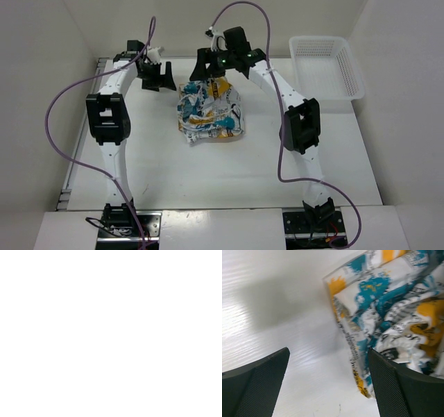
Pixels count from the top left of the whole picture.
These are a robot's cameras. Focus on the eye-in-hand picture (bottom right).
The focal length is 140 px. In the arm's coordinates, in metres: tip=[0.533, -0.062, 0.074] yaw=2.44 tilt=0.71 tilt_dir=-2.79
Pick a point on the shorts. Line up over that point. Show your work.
Shorts: pixel (388, 309)
Spot straight below the gripper: (313, 335)
Gap right in the image ≈ 0.110 m
Gap up in the image ≈ 0.038 m
Image right, in the arm's axes = (cos(yaw), sin(yaw)) = (cos(2.44), sin(2.44)) = (-0.764, 0.645)
Image up, in the arm's axes = (-sin(yaw), cos(yaw)) = (-0.645, -0.764)
Move = gap right × image right + gap up × image up = 0.110 × (-0.764, 0.645) + 0.038 × (-0.645, -0.764) = (-0.109, 0.042) m
Goal = tip + move = (0.533, -0.062) + (-0.109, 0.042) = (0.424, -0.020) m
Length of the move = √((-0.109)² + 0.042²) = 0.117 m
Lined up to begin with (within 0.02 m)? 0.117 ≥ 0.02, so no
